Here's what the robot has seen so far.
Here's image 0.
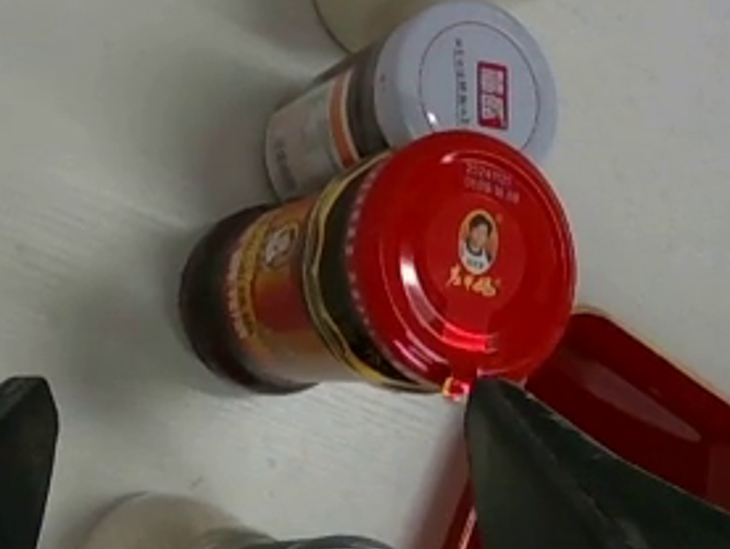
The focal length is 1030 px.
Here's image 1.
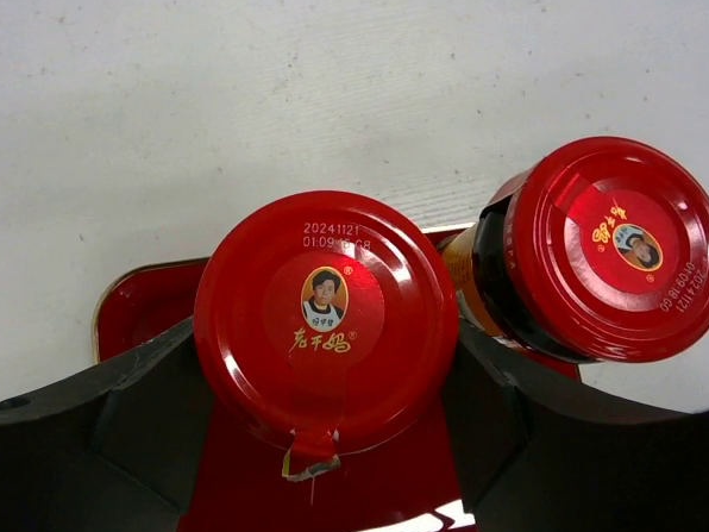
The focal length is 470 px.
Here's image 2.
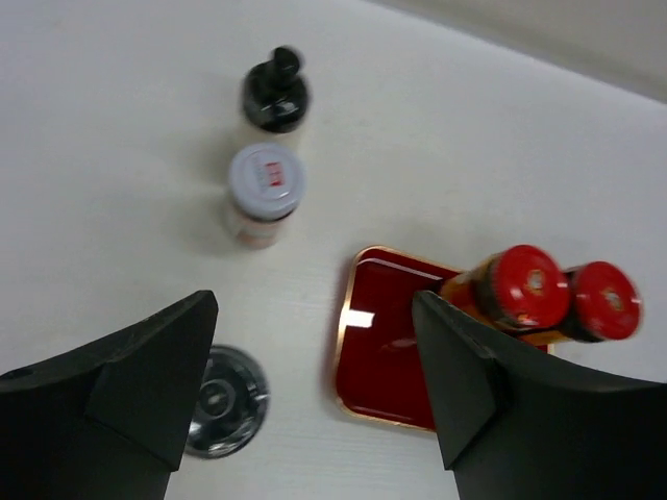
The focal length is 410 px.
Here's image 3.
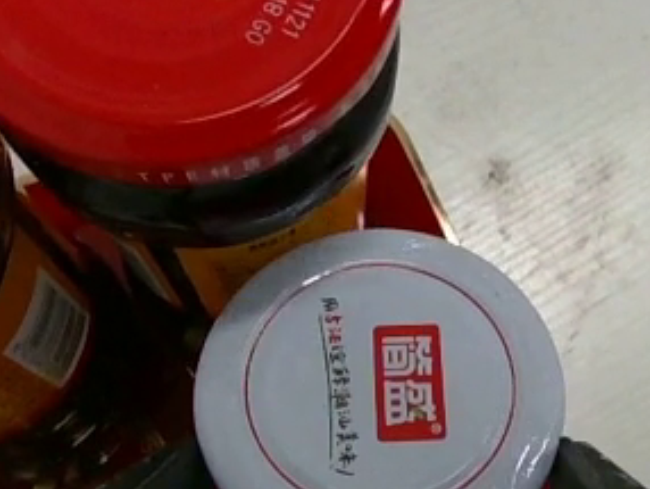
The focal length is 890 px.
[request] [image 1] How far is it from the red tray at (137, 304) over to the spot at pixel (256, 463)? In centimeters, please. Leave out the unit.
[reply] 10.1
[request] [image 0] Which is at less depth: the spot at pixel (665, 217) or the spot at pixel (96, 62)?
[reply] spot at pixel (96, 62)
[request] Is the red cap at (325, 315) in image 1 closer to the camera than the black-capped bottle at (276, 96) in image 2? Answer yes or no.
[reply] Yes
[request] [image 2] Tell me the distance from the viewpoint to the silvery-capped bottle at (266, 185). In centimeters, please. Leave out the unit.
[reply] 31.9
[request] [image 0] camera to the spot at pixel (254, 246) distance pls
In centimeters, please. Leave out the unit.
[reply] 30.6
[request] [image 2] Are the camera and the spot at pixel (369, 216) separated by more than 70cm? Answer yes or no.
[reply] No
